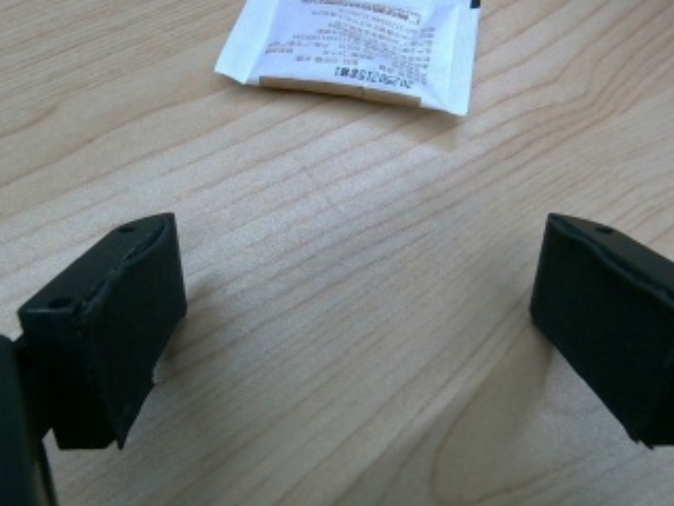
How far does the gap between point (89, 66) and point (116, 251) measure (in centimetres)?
8.4

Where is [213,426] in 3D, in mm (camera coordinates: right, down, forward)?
(-25, 35, 92)

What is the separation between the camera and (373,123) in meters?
0.125

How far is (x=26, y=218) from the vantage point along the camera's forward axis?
110mm

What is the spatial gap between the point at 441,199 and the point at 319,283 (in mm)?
38

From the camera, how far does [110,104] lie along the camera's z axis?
0.125m

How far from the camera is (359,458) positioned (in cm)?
9.1

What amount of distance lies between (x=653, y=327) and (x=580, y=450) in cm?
4.2

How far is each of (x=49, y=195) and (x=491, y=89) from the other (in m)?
0.122

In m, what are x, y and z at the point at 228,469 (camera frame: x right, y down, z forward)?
(-0.021, 0.042, 0.089)

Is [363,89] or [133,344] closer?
[133,344]

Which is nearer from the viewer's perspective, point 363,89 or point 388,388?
point 388,388

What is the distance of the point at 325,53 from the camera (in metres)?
0.125

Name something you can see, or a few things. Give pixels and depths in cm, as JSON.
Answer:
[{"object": "sachet", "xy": [357, 49], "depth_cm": 12.6}]

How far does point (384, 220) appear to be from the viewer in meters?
0.113

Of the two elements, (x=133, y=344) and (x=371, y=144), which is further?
(x=371, y=144)

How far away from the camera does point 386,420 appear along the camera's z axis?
0.308 feet

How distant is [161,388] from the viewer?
9.5 cm
